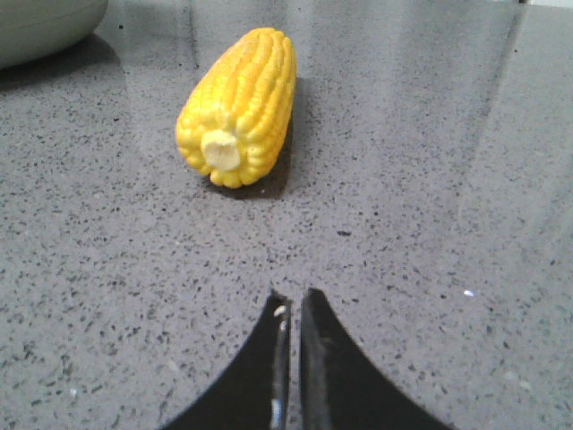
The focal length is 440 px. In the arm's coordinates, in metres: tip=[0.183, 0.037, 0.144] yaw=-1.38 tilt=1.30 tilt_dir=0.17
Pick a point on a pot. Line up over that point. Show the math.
Pot: at (40, 21)
Spot straight below the gripper: (288, 395)
Offset right in the picture ≈ -0.166 m
Offset up in the picture ≈ 0.245 m
Picture right, in the arm's axes = (cos(yaw), sin(yaw)) = (cos(-1.38), sin(-1.38)) = (0.190, -0.982)
Picture up, in the arm's axes = (-sin(yaw), cos(yaw)) = (0.982, 0.190)
Move = offset right · picture right + offset up · picture up = -0.166 · (0.190, -0.982) + 0.245 · (0.982, 0.190) = (0.209, 0.210) m
New position = tip + move = (0.183, 0.037) + (0.209, 0.210) = (0.392, 0.247) m
Distance to move = √(0.209² + 0.210²) = 0.296 m
Lined up before the move (within 0.02 m)? 0.296 ≥ 0.02, so no
